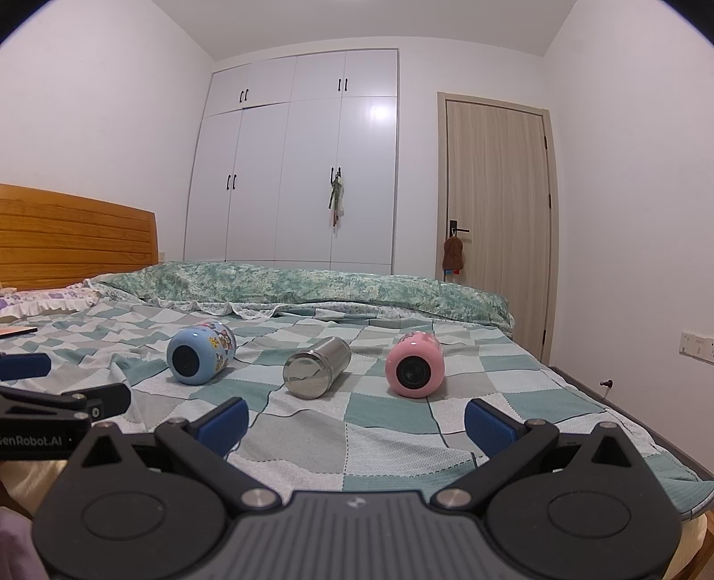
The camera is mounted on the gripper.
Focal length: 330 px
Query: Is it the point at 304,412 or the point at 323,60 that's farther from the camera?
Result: Of the point at 304,412 and the point at 323,60, the more distant from the viewpoint is the point at 323,60.
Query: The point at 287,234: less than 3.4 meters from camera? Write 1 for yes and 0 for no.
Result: 1
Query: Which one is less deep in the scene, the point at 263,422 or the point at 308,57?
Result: Of the point at 263,422 and the point at 308,57, the one in front from the camera's view is the point at 263,422.
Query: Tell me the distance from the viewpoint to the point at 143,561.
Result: From the lens, the point at 143,561 is about 0.03 meters away.
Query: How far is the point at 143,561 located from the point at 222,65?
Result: Going straight from the point at 143,561 to the point at 222,65 covers 3.56 meters.
